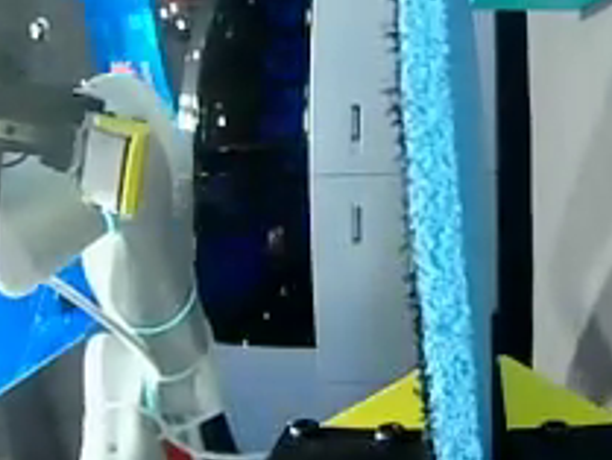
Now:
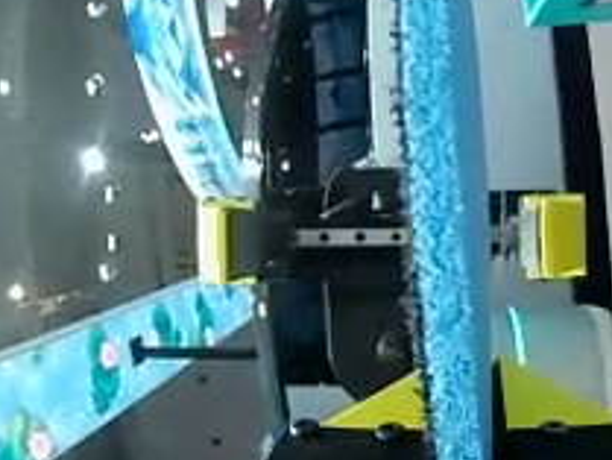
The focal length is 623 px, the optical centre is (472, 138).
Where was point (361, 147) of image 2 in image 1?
[296, 109]
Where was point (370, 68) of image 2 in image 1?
[312, 31]
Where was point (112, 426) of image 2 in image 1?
[39, 375]
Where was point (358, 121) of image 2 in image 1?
[296, 82]
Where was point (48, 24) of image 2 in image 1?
out of view
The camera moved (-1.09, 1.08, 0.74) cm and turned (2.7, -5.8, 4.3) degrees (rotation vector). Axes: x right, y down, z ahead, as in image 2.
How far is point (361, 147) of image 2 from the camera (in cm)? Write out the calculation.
Same point in image 1: (296, 109)
Lens distortion: small
Without the rotation = (296, 109) rotated by (-2.7, 5.8, -4.3) degrees = (362, 149)
Disparity in y = 149 - 147 = 2 px, too small to triangulate
Depth by eye ≈ 283.5 cm
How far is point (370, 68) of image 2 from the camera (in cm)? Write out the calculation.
Same point in image 1: (312, 31)
Lens distortion: too large to triangulate
Depth by eye ≈ 273.7 cm
